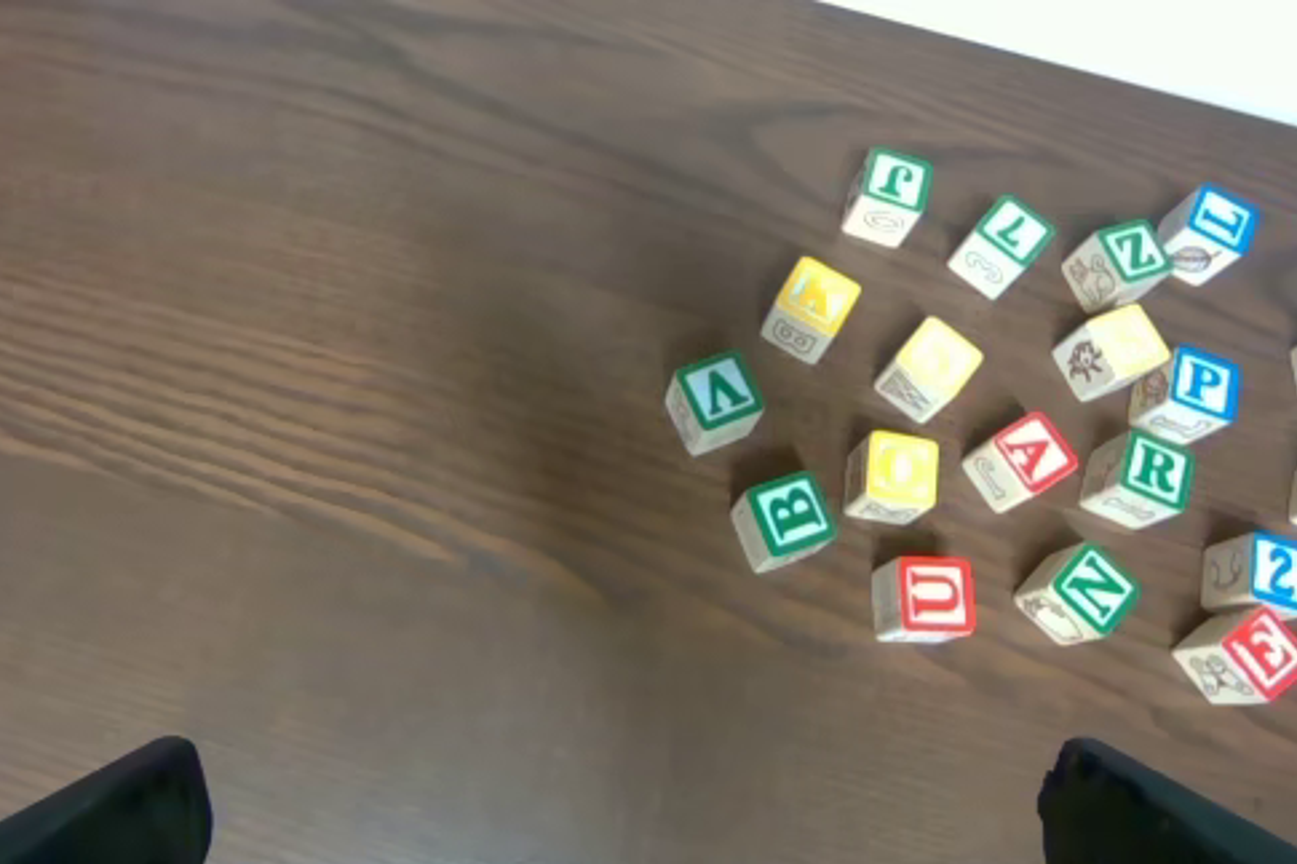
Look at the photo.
In image pixels, stepping by dx = x of the yellow block at (x=816, y=295) minus x of the pale block at (x=1113, y=349) moves you which way, left or right?
A: right B: left
B
If the camera were pointing due north, would the yellow block at (x=816, y=295) be east or west of the pale block at (x=1113, y=349)?
A: east B: west
B
